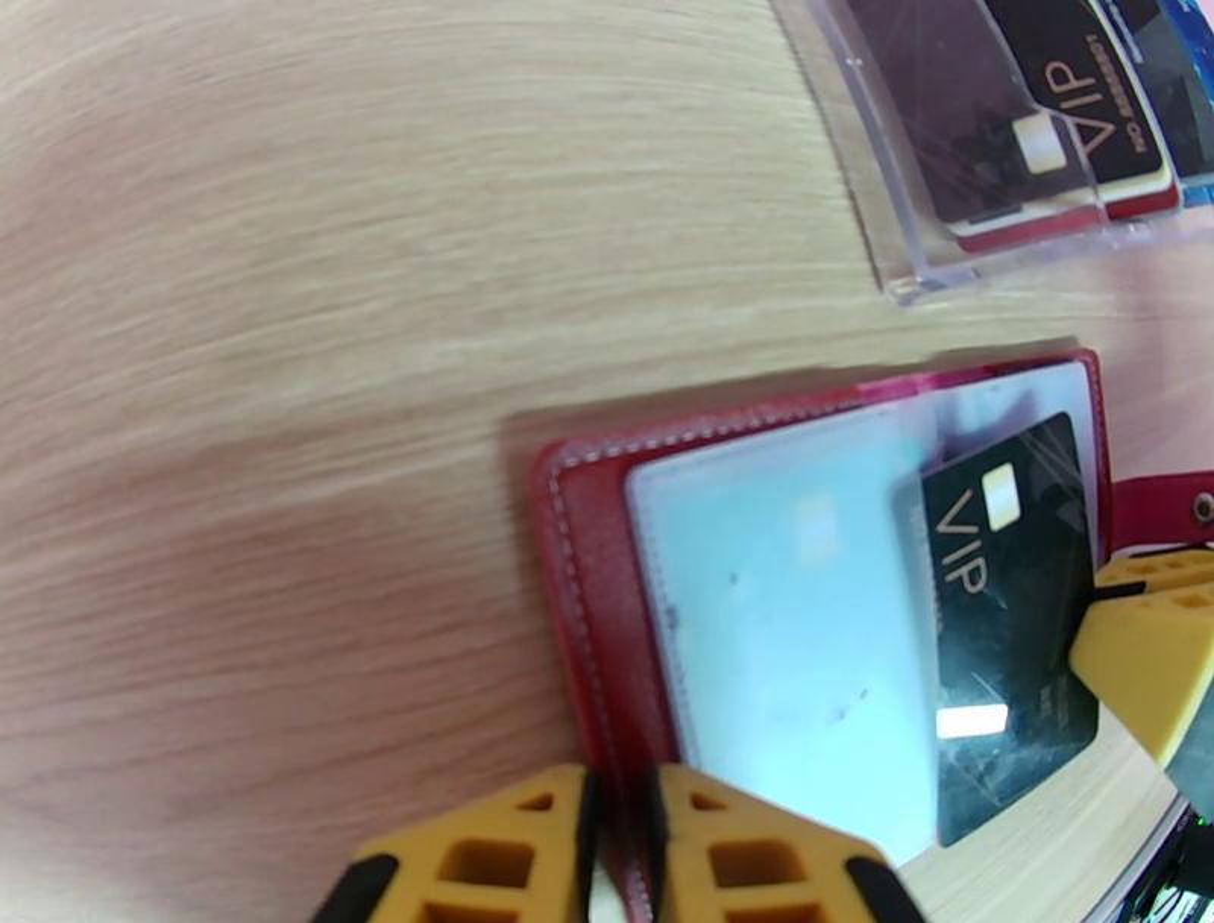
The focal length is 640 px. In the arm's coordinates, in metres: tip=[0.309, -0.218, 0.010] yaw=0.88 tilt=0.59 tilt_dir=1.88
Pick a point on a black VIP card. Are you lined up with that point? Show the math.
Black VIP card: at (1009, 542)
Spot straight below the gripper: (627, 784)
Offset right in the picture ≈ 0.076 m
Offset up in the picture ≈ 0.035 m
Picture right, in the arm's axes = (cos(yaw), sin(yaw)) = (cos(0.88), sin(0.88)) = (0.637, 0.771)
Picture up, in the arm's axes = (-sin(yaw), cos(yaw)) = (-0.771, 0.637)
Move = offset right * picture right + offset up * picture up = 0.076 * (0.637, 0.771) + 0.035 * (-0.771, 0.637) = (0.021, 0.081) m
New position = tip + move = (0.309, -0.218) + (0.021, 0.081) = (0.330, -0.137) m
Length of the move = sqrt(0.021^2 + 0.081^2) = 0.084 m
Lined up (within 0.02 m)? 0.084 >= 0.02, so no
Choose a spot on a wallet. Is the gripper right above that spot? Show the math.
Wallet: at (680, 617)
Spot straight below the gripper: (627, 784)
Offset right in the picture ≈ 0.008 m
Offset up in the picture ≈ 0.027 m
Picture right, in the arm's axes = (cos(yaw), sin(yaw)) = (cos(0.88), sin(0.88)) = (0.637, 0.771)
Picture up, in the arm's axes = (-sin(yaw), cos(yaw)) = (-0.771, 0.637)
Move = offset right * picture right + offset up * picture up = 0.008 * (0.637, 0.771) + 0.027 * (-0.771, 0.637) = (-0.016, 0.023) m
New position = tip + move = (0.309, -0.218) + (-0.016, 0.023) = (0.293, -0.195) m
Length of the move = sqrt((-0.016)^2 + 0.023^2) = 0.028 m
Lined up (within 0.02 m)? 0.028 >= 0.02, so no
